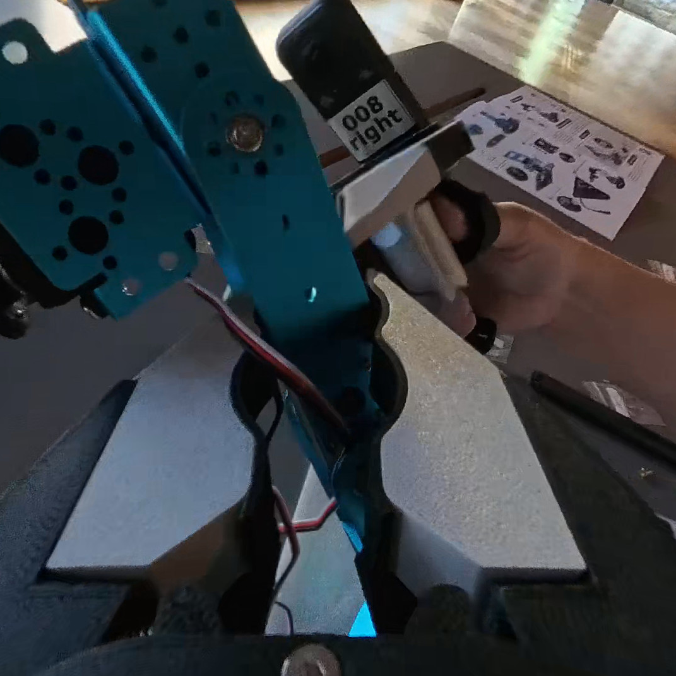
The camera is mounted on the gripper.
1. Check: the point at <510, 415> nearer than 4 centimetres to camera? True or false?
False.
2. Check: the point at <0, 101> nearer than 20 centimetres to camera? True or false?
True.
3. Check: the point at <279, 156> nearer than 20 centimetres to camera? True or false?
True.
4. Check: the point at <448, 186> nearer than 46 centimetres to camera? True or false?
True.
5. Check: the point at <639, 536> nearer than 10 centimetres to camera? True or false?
True.
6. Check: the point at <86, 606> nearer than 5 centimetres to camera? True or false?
False.
